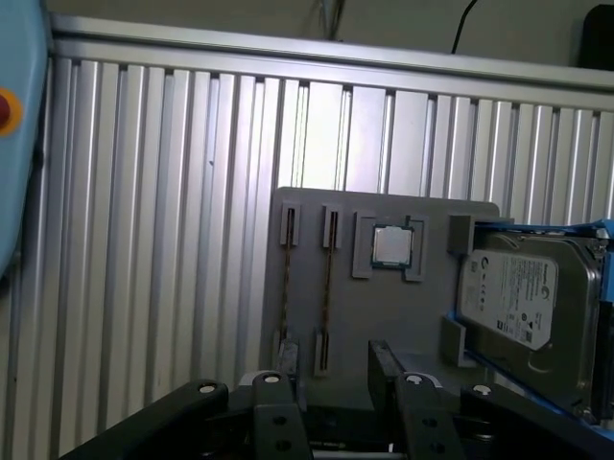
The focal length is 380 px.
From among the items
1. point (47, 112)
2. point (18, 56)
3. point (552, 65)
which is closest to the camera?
point (18, 56)

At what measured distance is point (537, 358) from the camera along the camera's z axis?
0.23 m

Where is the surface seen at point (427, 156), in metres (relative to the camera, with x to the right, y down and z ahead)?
(0.110, -0.071, 0.346)

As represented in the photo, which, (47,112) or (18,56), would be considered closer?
(18,56)

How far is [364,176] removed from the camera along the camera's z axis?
0.34 metres

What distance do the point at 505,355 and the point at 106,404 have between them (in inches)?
13.23

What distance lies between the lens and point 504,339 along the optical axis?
10.62 inches

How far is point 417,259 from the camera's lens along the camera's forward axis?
333 mm

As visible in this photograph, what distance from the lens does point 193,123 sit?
1.100ft

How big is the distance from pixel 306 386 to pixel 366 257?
0.422 feet

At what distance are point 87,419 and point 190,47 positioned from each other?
13.62 inches

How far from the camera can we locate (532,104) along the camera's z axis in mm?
350

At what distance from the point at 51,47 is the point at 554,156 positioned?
0.45 metres

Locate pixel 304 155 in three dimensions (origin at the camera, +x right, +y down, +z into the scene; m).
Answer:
(-0.003, -0.070, 0.340)

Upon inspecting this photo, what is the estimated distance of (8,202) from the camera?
0.29 meters

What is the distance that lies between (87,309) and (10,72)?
19.9 cm

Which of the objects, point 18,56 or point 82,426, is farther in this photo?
point 82,426

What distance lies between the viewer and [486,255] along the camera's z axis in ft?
0.98

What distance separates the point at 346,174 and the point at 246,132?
9.7 cm

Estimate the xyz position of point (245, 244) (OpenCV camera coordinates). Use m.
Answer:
(-0.056, 0.010, 0.340)

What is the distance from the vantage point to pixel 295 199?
331mm

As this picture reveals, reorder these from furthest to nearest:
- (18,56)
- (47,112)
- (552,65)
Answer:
(552,65)
(47,112)
(18,56)
